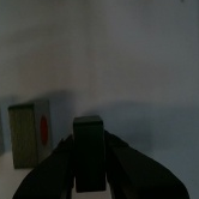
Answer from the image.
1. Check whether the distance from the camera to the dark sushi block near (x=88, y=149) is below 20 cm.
yes
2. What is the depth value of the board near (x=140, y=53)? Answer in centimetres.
Somewhere near 16.4 cm.
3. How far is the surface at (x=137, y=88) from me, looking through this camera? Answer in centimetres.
About 16.5 cm.
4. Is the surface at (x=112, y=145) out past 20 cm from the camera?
no
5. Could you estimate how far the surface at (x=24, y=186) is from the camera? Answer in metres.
The depth is 0.075 m.
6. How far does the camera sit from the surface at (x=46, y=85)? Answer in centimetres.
I'd estimate 16.8 cm.
